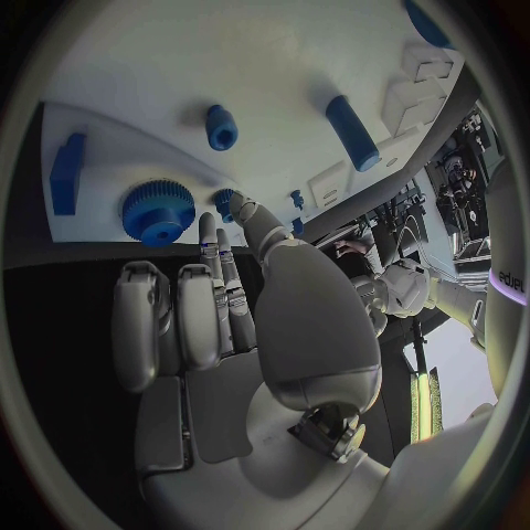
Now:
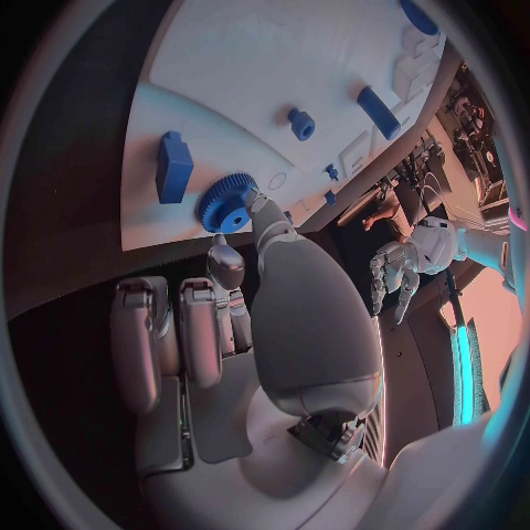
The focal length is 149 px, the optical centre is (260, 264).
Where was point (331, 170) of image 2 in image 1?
[297, 197]
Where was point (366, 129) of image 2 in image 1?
[342, 159]
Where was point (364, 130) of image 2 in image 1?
[341, 160]
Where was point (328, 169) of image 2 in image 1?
[293, 195]
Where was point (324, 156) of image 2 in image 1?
[284, 179]
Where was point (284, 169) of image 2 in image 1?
[229, 185]
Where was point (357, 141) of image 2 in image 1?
[330, 171]
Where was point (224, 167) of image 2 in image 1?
[144, 173]
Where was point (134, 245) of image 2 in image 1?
[63, 238]
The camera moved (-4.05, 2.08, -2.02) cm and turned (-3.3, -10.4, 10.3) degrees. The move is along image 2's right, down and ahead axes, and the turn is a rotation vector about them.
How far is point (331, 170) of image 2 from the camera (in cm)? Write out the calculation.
Match in image 1: (297, 197)
Lens distortion: too large to triangulate
Depth ≈ 18.6 cm
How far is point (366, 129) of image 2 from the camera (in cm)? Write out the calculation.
Match in image 1: (342, 159)
Lens distortion: too large to triangulate
Depth ≈ 14.1 cm
